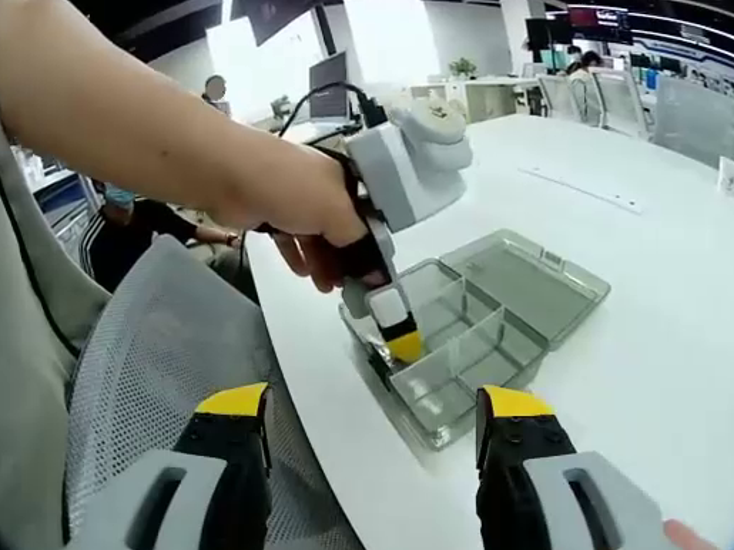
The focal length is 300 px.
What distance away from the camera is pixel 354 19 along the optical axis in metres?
3.20

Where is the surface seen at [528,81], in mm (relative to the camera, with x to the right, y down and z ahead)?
(1951, -2266, 2663)

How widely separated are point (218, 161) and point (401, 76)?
4849 millimetres

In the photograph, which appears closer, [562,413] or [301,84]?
[562,413]

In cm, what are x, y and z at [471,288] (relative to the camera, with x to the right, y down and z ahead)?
(10.0, 1.4, 27.7)

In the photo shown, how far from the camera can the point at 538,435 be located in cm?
6.8

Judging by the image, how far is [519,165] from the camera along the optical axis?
0.59m

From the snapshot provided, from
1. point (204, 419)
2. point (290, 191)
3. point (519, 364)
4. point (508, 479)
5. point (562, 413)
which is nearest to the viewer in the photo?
point (508, 479)

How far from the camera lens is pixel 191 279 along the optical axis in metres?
0.31

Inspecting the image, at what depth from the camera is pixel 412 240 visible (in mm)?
441

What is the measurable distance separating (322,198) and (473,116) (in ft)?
13.71

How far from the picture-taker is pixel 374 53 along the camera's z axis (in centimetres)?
359.8

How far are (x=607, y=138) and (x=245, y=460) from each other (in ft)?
3.64

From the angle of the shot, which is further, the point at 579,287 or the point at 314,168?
the point at 579,287

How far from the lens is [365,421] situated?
234 mm

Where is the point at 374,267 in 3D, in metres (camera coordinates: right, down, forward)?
(0.005, -0.005, 0.191)

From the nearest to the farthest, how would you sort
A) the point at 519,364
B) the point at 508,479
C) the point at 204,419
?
1. the point at 508,479
2. the point at 204,419
3. the point at 519,364

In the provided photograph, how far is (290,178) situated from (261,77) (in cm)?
433.0

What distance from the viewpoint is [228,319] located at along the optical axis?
1.089 feet

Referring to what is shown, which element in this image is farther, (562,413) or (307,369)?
(307,369)

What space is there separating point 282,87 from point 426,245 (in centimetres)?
415.0

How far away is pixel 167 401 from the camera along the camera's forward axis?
18.7 centimetres

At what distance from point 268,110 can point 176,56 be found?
2.30 m
